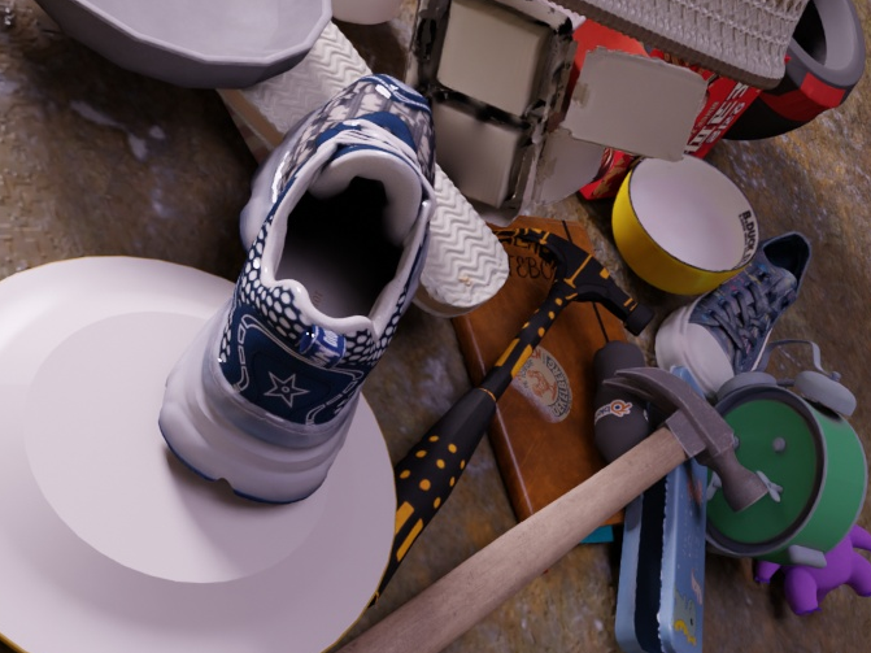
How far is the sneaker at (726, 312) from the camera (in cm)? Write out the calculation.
Edge pixels: (656, 363), (810, 244)
Real size across the view: about 15.9 cm
Apparent size = sqrt((810 - 656)^2 + (363 - 244)^2) = 195 px
Focal length: about 1190 px
Depth = focal length * real size / apparent size = 1190 * 15.9 / 195 = 97.0 cm
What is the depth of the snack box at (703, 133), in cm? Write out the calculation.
Edge pixels: (662, 53), (588, 201)
Real size across the view: about 13.2 cm
Apparent size = sqrt((662 - 588)^2 + (201 - 53)^2) = 165 px
Depth = focal length * real size / apparent size = 1190 * 13.2 / 165 = 95.2 cm
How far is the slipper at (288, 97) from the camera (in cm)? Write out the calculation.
Edge pixels: (283, 72), (464, 314)
Real size across the view: about 18.3 cm
Apparent size = sqrt((464 - 283)^2 + (314 - 72)^2) = 302 px
Depth = focal length * real size / apparent size = 1190 * 18.3 / 302 = 72.1 cm
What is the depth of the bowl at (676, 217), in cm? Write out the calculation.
Edge pixels: (611, 226), (758, 226)
Real size across the view: about 11.6 cm
Apparent size = 758 - 611 = 147 px
Depth = focal length * real size / apparent size = 1190 * 11.6 / 147 = 93.9 cm
